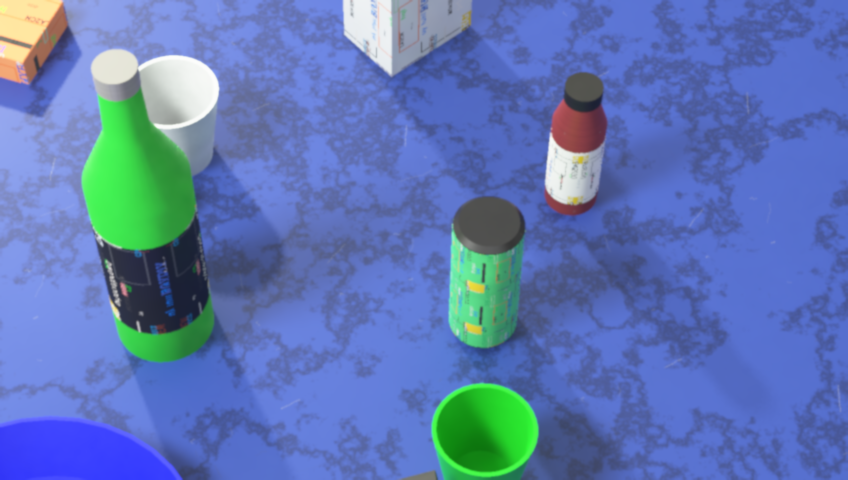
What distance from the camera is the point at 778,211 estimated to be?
4.750ft

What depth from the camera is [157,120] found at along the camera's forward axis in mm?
1471

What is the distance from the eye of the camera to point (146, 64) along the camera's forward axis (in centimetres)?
143.0

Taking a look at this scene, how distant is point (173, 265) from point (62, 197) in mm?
228

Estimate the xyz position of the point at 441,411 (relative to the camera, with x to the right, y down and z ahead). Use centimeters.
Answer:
(1.2, 12.2, 124.7)

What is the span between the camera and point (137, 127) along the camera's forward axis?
1167mm

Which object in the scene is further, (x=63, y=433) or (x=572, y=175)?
(x=572, y=175)

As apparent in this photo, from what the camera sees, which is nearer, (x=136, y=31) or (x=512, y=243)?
(x=512, y=243)

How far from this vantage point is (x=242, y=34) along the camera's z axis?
1.557 m

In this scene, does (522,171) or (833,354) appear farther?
(522,171)

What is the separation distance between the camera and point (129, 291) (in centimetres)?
128.2

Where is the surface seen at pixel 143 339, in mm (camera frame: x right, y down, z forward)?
(-213, 76, 1333)

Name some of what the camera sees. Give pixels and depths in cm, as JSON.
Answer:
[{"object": "can", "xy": [486, 270], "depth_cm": 127.7}]

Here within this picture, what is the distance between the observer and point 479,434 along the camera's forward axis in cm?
129.6

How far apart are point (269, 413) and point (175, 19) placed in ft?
1.370

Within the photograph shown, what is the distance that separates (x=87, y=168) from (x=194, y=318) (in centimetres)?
17.0

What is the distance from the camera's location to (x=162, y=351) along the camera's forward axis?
1344 mm

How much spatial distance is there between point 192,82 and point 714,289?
458 millimetres
